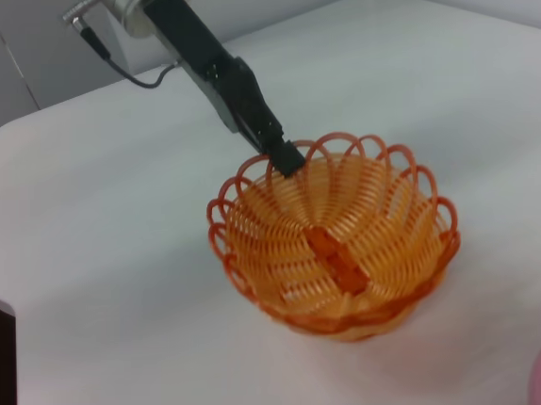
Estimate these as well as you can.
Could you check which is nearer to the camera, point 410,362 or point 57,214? point 410,362
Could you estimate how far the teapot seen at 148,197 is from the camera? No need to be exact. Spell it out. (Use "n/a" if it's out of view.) n/a
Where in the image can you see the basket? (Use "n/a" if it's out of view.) 334,242
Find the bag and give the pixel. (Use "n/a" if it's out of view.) n/a
